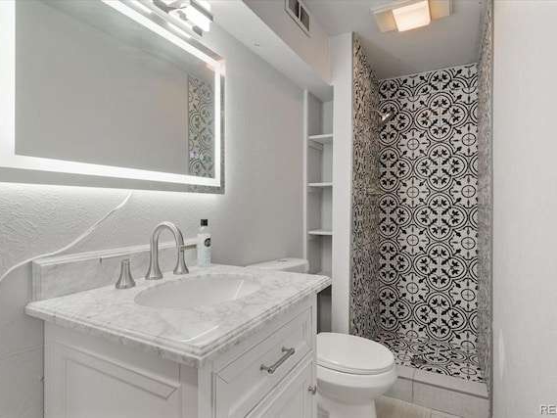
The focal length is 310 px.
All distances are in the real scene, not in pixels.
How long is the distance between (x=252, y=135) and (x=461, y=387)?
196 cm

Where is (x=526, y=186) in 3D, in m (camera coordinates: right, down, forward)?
(0.69, -0.06, 0.84)

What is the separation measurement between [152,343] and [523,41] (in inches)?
48.6

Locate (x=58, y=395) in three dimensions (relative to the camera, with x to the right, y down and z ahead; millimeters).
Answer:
(-585, 498, 856)

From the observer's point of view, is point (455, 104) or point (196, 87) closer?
point (196, 87)

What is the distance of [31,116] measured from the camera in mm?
873

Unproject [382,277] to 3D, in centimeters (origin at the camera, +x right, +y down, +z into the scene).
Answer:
(92, 61, 273)

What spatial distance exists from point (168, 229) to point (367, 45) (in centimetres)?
195

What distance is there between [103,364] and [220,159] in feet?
3.20

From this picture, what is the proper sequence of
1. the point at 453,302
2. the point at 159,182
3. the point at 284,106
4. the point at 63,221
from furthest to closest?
the point at 453,302 → the point at 284,106 → the point at 159,182 → the point at 63,221

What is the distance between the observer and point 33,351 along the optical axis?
0.87m

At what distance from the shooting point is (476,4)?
173cm

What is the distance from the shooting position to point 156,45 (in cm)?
120

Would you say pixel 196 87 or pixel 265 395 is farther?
pixel 196 87

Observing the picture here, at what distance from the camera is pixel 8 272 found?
0.83 meters

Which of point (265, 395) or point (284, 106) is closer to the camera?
point (265, 395)

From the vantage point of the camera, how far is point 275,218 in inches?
78.2

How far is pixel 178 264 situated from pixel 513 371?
3.91 ft

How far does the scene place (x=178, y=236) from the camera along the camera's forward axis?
1.08 meters

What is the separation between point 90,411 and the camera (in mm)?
779

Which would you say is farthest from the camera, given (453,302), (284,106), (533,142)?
(453,302)

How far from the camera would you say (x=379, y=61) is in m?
2.46

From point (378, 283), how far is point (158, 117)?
7.38 feet
